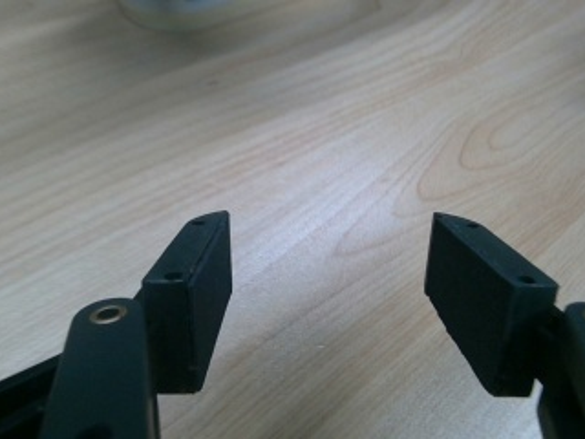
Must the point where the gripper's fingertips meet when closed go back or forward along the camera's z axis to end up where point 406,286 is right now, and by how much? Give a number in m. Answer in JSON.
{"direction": "forward", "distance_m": 0.029}

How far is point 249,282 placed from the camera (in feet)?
0.45

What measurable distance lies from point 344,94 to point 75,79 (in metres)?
0.13

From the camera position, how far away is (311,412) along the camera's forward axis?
0.12 metres

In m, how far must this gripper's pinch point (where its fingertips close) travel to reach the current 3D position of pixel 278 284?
0.03

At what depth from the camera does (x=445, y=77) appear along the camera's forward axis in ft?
0.70

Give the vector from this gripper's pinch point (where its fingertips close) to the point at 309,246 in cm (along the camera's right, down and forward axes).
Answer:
(-0.3, 0.2, 3.4)

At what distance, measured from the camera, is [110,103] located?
0.18 meters

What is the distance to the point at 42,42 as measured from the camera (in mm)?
199

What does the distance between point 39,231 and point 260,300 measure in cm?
8.3

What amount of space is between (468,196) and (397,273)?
0.173 feet

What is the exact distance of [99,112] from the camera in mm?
175

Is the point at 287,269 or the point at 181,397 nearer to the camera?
the point at 181,397

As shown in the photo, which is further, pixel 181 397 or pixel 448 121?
pixel 448 121

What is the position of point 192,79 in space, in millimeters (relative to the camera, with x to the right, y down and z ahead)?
(-49, -68, 193)

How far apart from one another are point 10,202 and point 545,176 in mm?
223

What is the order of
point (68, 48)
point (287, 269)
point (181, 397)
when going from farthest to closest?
point (68, 48) → point (287, 269) → point (181, 397)

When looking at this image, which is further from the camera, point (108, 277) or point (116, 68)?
point (116, 68)

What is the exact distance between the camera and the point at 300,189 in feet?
0.53

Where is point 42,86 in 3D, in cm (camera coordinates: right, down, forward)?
(-11.5, -6.1, 18.1)

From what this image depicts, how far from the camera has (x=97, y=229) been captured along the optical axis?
14.3cm

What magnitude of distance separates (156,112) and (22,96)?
0.06m

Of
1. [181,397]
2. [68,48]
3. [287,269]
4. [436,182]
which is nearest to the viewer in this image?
[181,397]

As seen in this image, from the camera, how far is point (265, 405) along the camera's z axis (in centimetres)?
11.6

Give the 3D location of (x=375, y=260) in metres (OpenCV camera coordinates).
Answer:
(0.031, 0.015, 0.147)

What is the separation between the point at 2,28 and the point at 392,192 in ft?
0.70

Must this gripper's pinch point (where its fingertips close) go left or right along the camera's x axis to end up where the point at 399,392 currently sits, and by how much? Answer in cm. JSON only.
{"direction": "right", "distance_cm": 2.3}
